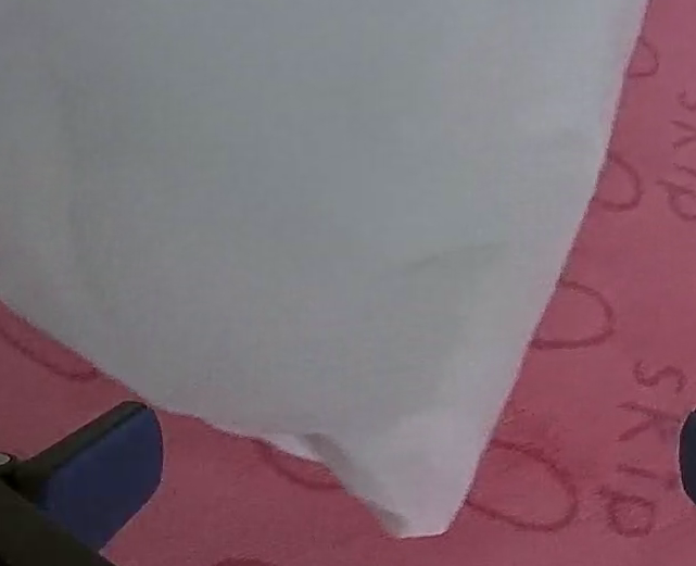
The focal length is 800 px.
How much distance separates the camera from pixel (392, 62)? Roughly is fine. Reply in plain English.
Pixel (392, 62) appears at a camera distance of 24 centimeters.
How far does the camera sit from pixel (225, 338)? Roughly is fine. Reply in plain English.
The distance between the lens and pixel (225, 338) is 22 centimeters.
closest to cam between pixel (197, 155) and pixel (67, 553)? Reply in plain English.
Of pixel (197, 155) and pixel (67, 553), the camera is closer to pixel (67, 553).
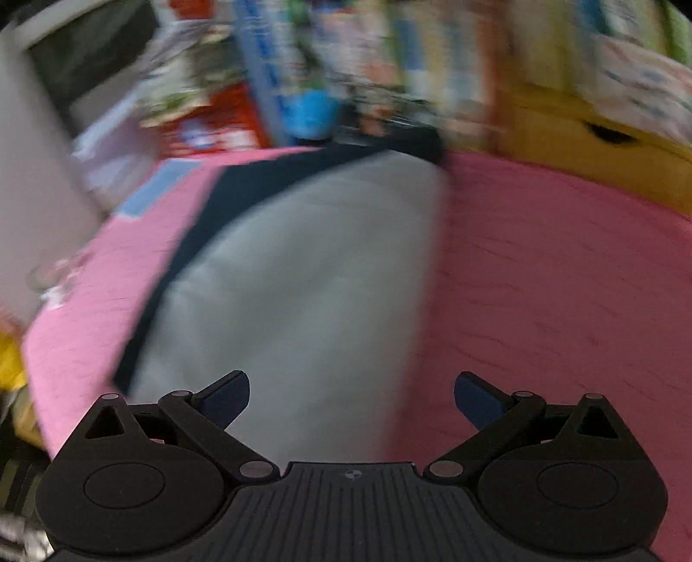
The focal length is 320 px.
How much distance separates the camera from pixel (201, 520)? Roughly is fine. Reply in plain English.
Pixel (201, 520) appears at a camera distance of 4 centimeters.
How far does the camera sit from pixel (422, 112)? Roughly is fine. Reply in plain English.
The distance between the lens and pixel (422, 112) is 37 centimeters.
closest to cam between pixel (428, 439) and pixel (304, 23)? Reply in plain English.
Of pixel (428, 439) and pixel (304, 23), the camera is closer to pixel (428, 439).
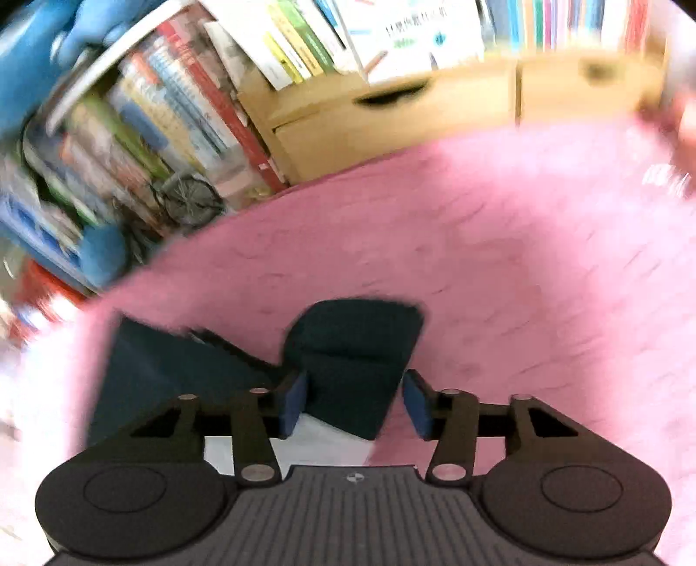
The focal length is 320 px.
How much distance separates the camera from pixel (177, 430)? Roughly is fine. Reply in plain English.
Pixel (177, 430) appears at a camera distance of 7 centimeters.
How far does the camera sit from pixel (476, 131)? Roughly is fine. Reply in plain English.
The distance between the lens and pixel (476, 131) is 28 centimeters.
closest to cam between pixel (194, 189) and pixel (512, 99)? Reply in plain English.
Of pixel (194, 189) and pixel (512, 99), the camera is closer to pixel (512, 99).
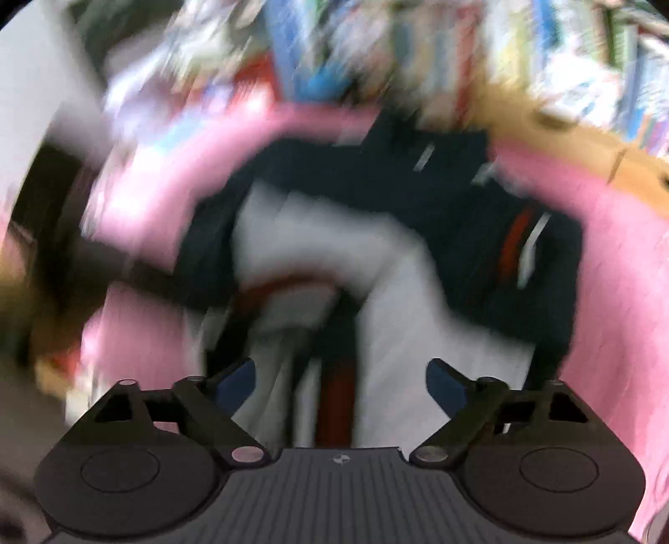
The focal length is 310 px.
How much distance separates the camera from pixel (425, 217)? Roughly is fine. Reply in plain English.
Pixel (425, 217) appears at a camera distance of 29 centimeters.
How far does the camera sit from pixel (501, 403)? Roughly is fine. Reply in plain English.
The distance between the lens and pixel (501, 403) is 7 centimeters.
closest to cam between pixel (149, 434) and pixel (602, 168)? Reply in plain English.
Of pixel (149, 434) and pixel (602, 168), the camera is closer to pixel (149, 434).
